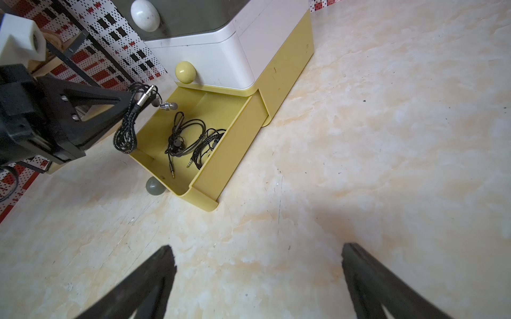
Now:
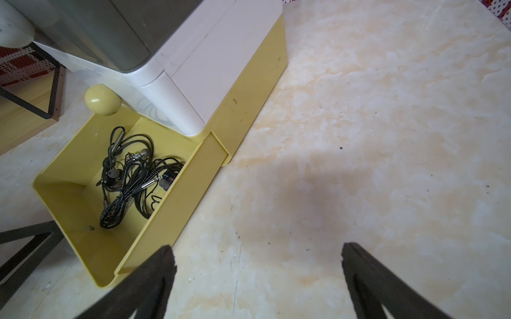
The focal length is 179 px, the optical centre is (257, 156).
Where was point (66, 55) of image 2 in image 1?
[170, 40]
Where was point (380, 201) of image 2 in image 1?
[403, 131]
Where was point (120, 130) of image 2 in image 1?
[180, 115]
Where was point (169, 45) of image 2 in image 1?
[239, 16]
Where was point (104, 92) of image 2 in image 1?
[187, 65]
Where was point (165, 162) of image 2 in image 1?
[217, 131]
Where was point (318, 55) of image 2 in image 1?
[340, 42]
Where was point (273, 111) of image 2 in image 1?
[304, 85]
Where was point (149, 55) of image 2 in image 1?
[228, 20]
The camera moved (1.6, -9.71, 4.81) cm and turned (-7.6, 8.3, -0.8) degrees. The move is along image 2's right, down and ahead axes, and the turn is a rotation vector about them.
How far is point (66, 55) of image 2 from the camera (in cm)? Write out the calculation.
Same point in image 1: (170, 40)
Lens distortion: small, but non-square pixels can throw off triangulation
Depth by eye ≈ 15.7 cm
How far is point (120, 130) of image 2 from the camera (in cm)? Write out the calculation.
Same point in image 1: (180, 115)
Lens distortion: small
Corrected for the turn = (180, 115) rotated by (7.6, -8.3, 0.8) degrees = (144, 83)
Shift in y = 83 − 130 = -47 px
Pixels from centre = 83 − 156 = -73 px
Depth = (focal length × move down − pixels from centre × move ahead) ÷ shift = (179 × (-9.71) − (-73) × 4.81) ÷ (-47) = (-1738.09 − (-351.13)) ÷ (-47) = -1386.96 ÷ (-47) = 29.5 cm
